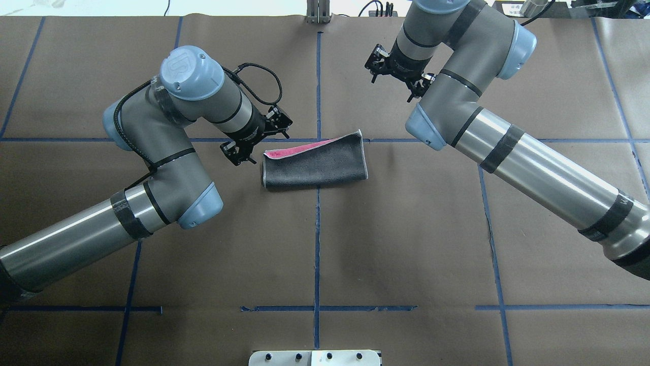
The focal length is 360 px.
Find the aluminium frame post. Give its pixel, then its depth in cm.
(318, 11), 99.2 cm
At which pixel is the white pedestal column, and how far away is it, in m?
(313, 357), 0.686 m
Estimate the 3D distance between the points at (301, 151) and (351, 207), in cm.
18.1
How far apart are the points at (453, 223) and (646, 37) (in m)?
0.835
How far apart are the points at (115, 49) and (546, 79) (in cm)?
119.4
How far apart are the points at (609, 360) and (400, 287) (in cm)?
44.4
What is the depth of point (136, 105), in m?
0.517
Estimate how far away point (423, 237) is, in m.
0.815
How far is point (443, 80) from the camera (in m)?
0.546
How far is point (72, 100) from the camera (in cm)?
93.3
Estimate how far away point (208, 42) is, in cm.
100.1
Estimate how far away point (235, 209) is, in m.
0.831
